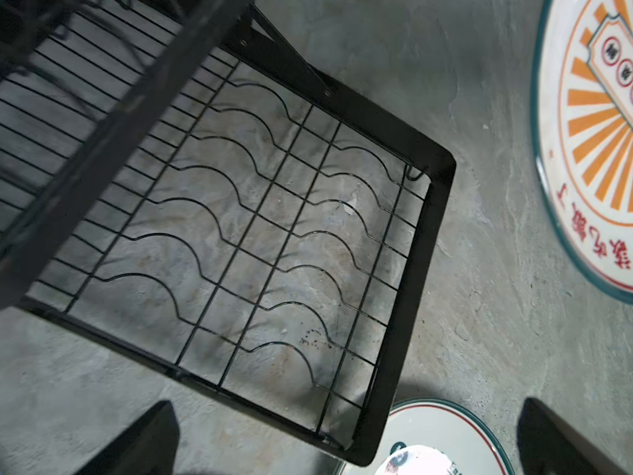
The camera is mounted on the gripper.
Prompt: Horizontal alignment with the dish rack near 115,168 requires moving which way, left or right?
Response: Left

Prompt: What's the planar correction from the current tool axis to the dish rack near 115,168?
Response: Left: 6.9 cm, up: 5.1 cm

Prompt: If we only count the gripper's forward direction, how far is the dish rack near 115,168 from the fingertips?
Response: 3.6 cm

